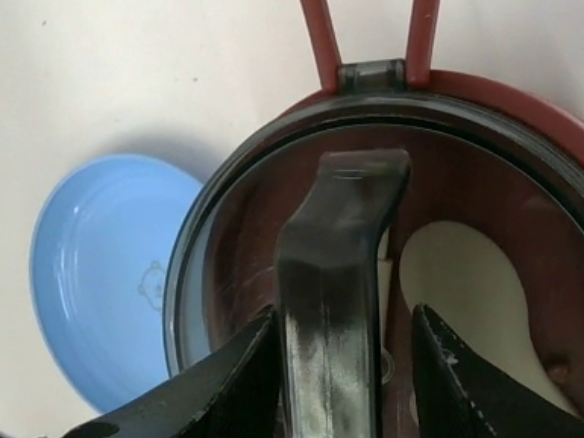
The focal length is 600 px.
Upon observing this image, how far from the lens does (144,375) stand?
0.45m

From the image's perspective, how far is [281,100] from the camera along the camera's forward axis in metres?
0.36

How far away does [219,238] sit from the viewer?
0.19 metres

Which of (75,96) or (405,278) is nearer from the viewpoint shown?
(405,278)

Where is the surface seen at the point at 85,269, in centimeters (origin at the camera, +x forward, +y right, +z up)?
(45.2, -15.0, -3.7)

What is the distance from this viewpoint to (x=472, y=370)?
0.10 meters

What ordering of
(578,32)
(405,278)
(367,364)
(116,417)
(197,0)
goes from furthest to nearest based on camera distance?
1. (197,0)
2. (578,32)
3. (405,278)
4. (367,364)
5. (116,417)

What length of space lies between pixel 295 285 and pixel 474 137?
65 millimetres

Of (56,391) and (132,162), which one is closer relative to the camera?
(132,162)

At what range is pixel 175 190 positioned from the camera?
0.40 m

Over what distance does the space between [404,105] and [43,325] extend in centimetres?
38.4

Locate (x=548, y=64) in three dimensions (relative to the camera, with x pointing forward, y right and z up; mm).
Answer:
(289, 130, 79)

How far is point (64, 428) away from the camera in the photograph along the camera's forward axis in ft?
1.66

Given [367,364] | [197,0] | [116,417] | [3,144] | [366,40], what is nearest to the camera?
[116,417]

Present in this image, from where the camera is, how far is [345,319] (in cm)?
11.7

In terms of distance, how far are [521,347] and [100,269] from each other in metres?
0.35

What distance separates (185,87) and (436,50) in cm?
16.6

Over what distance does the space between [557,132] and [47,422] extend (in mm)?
496

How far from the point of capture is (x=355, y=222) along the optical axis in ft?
0.40

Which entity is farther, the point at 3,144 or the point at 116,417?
the point at 3,144

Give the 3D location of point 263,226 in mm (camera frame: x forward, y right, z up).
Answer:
(183, -8, -2)

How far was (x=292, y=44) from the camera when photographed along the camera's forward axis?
355 millimetres

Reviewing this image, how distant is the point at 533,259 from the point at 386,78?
2.52 inches
